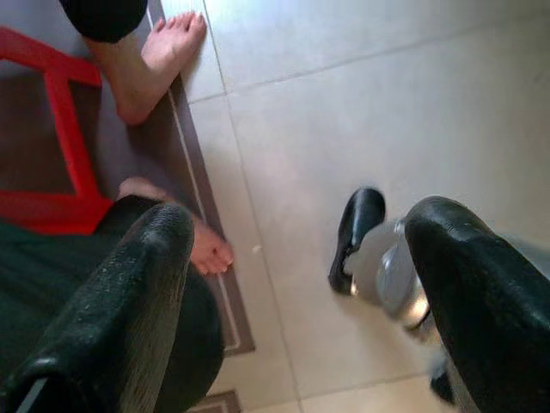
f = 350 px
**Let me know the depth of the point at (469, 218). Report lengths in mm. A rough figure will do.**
Approx. 80 mm

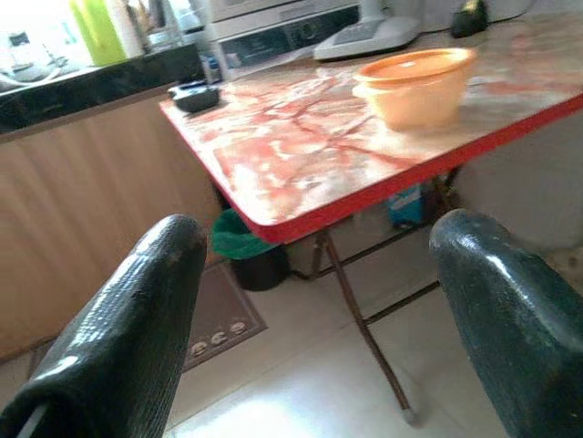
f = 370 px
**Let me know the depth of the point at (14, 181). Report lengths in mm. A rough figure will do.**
Approx. 1126 mm

